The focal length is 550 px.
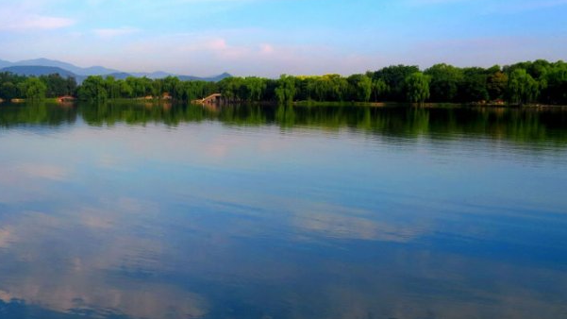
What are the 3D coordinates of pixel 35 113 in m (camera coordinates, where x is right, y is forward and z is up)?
(-29.15, 62.90, 5.36)

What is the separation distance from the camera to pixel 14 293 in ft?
24.7

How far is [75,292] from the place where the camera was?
25.1ft

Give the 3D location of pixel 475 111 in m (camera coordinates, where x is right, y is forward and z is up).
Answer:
(26.77, 79.08, 6.75)

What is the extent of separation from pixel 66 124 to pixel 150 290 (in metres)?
39.6

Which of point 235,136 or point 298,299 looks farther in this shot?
point 235,136

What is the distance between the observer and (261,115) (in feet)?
214

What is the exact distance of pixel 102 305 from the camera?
7234 mm

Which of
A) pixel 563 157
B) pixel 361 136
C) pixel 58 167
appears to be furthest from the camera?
pixel 361 136

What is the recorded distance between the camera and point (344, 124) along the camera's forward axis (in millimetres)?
46126

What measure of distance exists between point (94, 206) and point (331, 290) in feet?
23.9

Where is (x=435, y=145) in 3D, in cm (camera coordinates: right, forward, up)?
(734, 2731, 68)

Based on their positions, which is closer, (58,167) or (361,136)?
(58,167)

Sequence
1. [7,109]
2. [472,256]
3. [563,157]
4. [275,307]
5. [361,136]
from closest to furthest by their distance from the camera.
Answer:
1. [275,307]
2. [472,256]
3. [563,157]
4. [361,136]
5. [7,109]

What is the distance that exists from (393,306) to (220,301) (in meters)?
2.32

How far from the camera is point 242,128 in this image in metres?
39.8

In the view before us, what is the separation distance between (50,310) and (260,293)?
280cm

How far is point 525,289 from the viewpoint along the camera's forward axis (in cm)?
824

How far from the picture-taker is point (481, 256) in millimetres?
9751

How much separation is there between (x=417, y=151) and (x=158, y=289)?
61.5 ft

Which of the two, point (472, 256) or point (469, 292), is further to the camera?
point (472, 256)

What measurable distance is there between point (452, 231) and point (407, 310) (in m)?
4.31

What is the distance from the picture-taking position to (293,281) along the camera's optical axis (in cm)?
828
